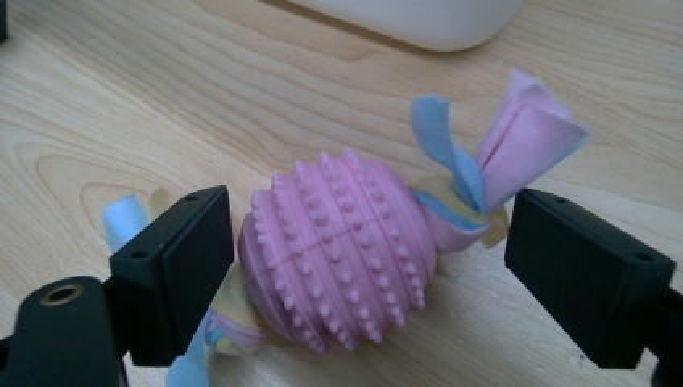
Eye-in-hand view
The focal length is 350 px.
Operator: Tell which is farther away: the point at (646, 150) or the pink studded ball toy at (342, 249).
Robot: the point at (646, 150)
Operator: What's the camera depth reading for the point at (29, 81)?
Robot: 177 millimeters
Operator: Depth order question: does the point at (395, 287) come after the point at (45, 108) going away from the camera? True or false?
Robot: false
